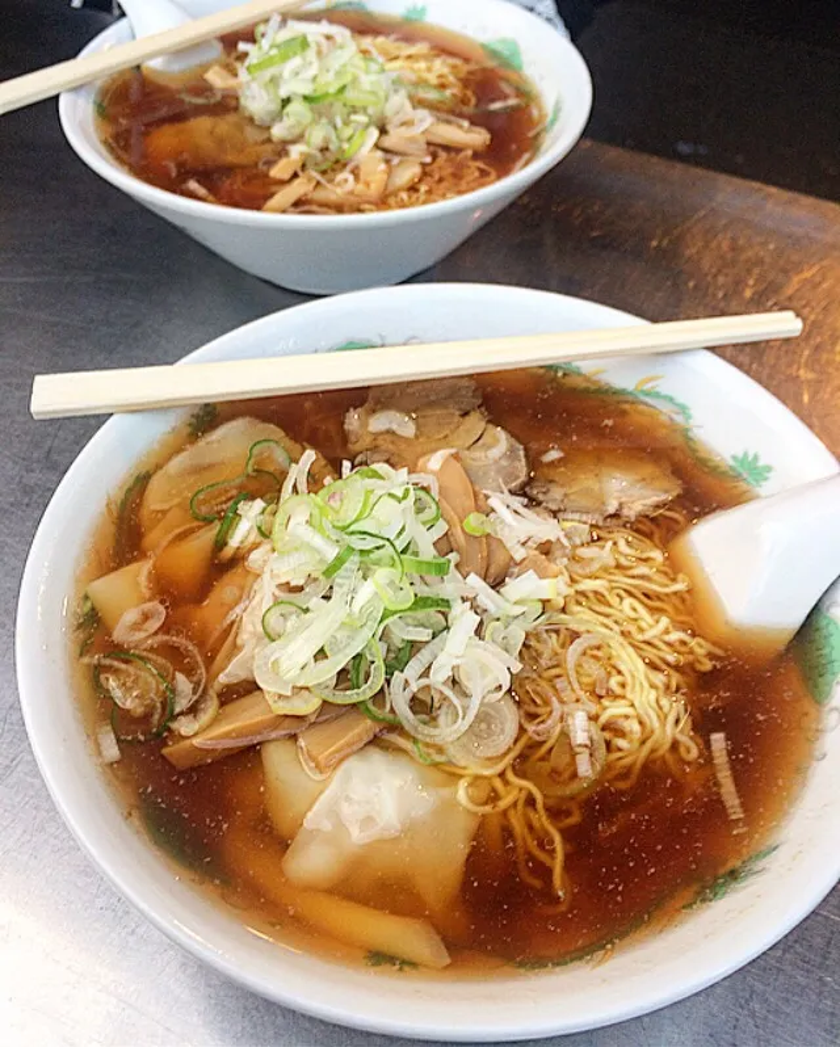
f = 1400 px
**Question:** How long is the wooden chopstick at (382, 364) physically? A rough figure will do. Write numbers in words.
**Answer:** Twenty centimetres

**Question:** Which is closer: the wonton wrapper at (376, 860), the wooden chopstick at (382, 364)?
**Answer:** The wonton wrapper

